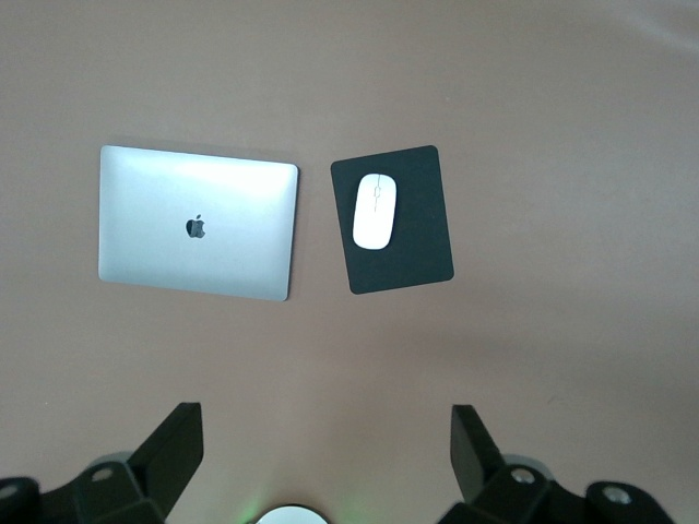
**Does the photo show a mouse?**
yes

**At what distance from the camera does point x=665, y=189 appear?**
639mm

**How far is point x=130, y=93 from where the picture was taken?**
638mm

